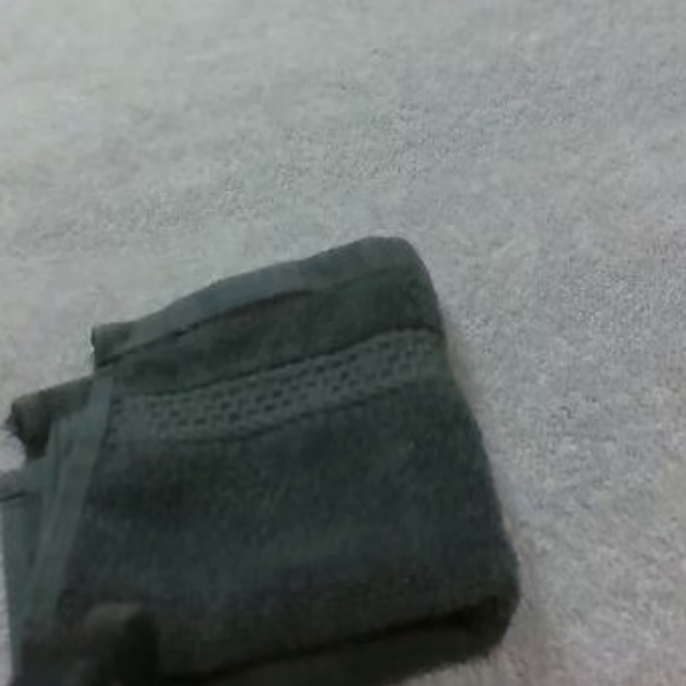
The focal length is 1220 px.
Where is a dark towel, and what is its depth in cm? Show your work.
Location: (262, 473)
Edge pixels: (9, 580), (477, 433)
Size in pixels = sqrt((477 - 9)^2 + (580 - 433)^2) = 491 px
Actual size: about 14.8 cm
Depth = focal length * actual size / size in pixels = 1220 * 14.8 / 491 = 36.8 cm
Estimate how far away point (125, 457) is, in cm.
37.5
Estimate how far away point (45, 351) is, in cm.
46.3
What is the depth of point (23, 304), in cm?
48.2
